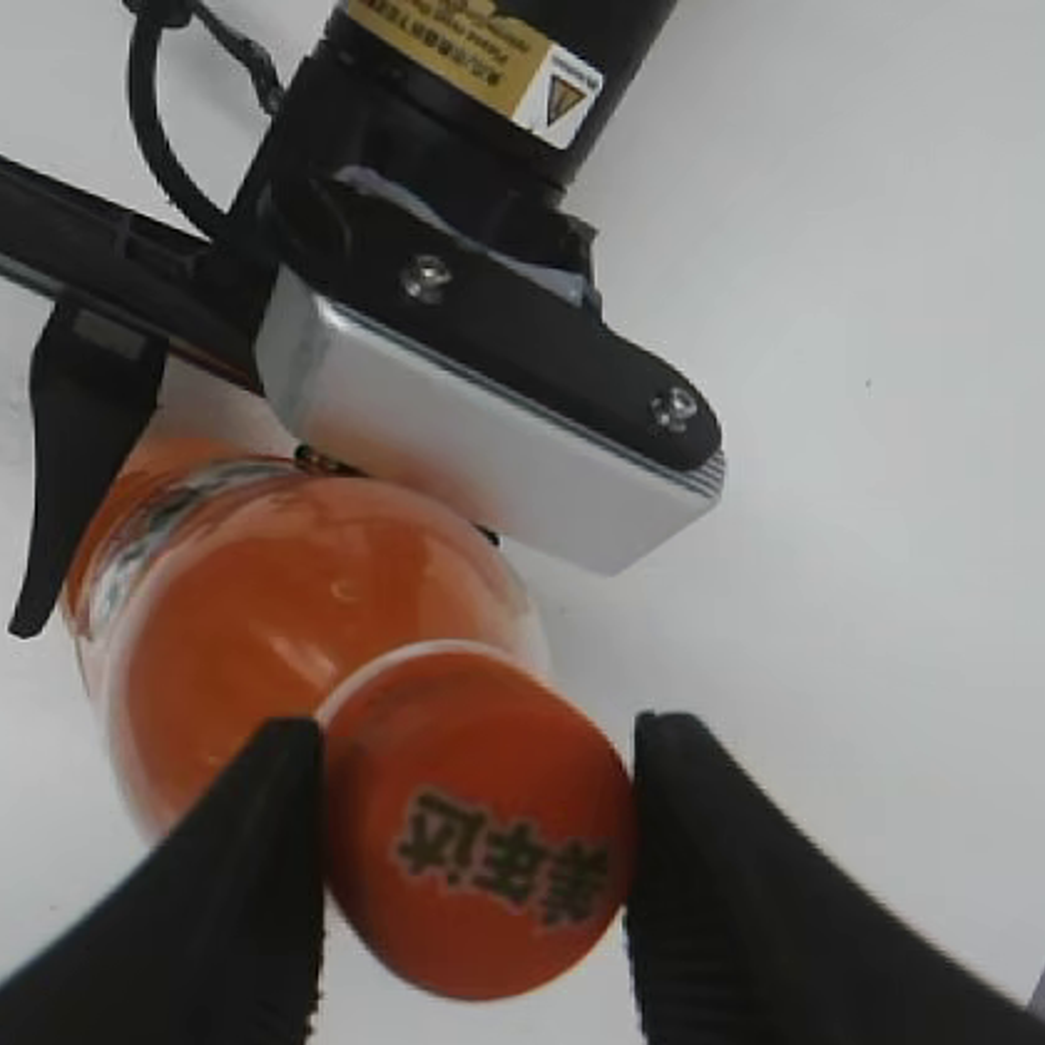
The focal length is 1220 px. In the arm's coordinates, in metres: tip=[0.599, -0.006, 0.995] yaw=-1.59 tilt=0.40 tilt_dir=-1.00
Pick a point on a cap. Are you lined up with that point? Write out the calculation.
Cap: pixel (476, 849)
Where the gripper would land: (482, 809)
Error right in the image ≈ -0.005 m
Error up in the image ≈ 0.002 m
Image right, in the arm's axes = (cos(yaw), sin(yaw)) = (cos(-1.59), sin(-1.59)) = (-0.019, -1.000)
Image up, in the arm's axes = (-sin(yaw), cos(yaw)) = (1.000, -0.019)
Move = error right × image right + error up × image up = -0.005 × (-0.019, -1.000) + 0.002 × (1.000, -0.019) = (0.002, 0.005) m
Goal = tip + move = (0.599, -0.006) + (0.002, 0.005) = (0.601, -0.001) m
Length of the move = √(0.002² + 0.005²) = 0.005 m
Lined up (within 0.02 m)? 0.005 < 0.02, so yes
